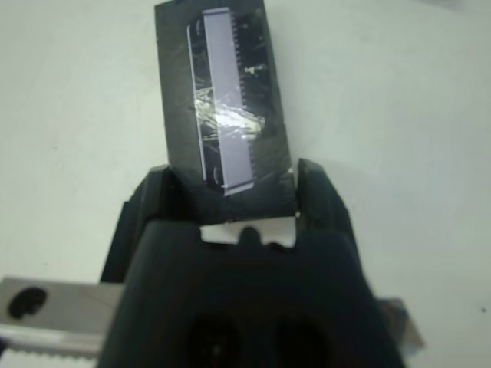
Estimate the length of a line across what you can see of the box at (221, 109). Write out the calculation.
Real size ≈ 5.2 cm
Edge pixels: (164, 115), (280, 103)
Size in pixels = √((280 - 164)² + (115 - 103)²) = 117 px
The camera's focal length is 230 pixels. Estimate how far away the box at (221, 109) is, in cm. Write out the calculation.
Depth = focal length · real size / size in pixels = 230 · 5.2 / 117 = 10.2 cm
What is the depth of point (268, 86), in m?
0.10
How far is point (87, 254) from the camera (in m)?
0.14
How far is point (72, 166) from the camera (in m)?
0.15
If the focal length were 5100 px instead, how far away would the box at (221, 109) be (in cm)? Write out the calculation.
Depth = focal length · real size / size in pixels = 5100 · 5.2 / 117 = 226.7 cm
